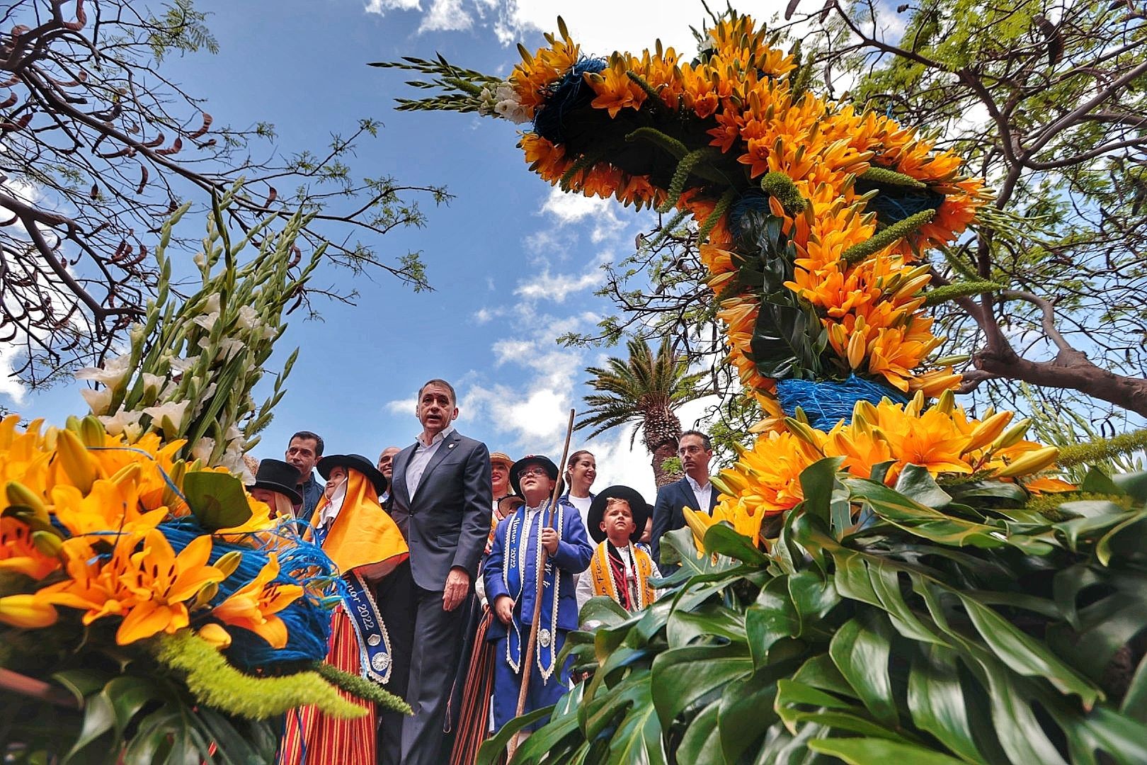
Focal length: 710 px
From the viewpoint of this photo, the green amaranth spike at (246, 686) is 0.89 m away.
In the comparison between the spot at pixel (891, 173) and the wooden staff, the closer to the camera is the spot at pixel (891, 173).
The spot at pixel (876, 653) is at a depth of 0.94 m.
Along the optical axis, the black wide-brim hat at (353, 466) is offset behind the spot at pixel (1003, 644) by 2.25 m.
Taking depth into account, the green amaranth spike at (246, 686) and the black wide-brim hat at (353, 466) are 2.33 m apart.
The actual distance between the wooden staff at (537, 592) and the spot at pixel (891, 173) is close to 2.05 m.
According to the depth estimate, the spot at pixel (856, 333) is 1.58 m from the camera.
